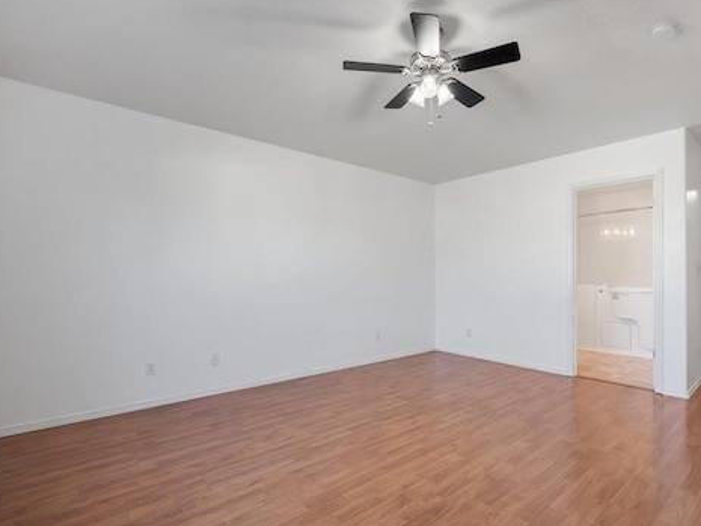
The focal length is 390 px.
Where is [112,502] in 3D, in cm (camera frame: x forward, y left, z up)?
(222, 124, -128)

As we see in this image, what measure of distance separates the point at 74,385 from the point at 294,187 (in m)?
2.75

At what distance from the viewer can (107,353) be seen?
359 cm

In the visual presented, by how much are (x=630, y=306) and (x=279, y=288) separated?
498 centimetres

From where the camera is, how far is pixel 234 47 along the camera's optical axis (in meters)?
2.60

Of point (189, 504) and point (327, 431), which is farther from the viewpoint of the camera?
point (327, 431)

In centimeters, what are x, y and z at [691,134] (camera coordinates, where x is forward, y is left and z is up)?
(350, -338, 127)

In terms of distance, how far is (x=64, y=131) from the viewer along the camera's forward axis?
3513 mm

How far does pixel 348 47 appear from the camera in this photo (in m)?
2.50

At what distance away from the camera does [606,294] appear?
5597 mm

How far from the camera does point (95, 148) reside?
362cm

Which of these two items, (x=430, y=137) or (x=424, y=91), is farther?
(x=430, y=137)

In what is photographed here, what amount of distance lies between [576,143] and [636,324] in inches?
119

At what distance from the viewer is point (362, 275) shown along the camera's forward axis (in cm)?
529

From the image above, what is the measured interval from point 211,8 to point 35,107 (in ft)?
6.78

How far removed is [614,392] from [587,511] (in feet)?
7.58

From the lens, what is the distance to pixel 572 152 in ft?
14.0

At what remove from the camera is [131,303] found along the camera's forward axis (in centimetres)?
372

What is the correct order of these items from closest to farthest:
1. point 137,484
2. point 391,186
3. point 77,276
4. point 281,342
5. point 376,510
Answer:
point 376,510, point 137,484, point 77,276, point 281,342, point 391,186

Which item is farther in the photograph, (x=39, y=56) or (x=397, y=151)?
(x=397, y=151)

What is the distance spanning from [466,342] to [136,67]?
15.8ft

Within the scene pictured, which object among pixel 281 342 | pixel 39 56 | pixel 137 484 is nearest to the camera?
pixel 137 484

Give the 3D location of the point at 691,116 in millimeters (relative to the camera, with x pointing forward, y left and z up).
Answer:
(3124, -3006, 1290)
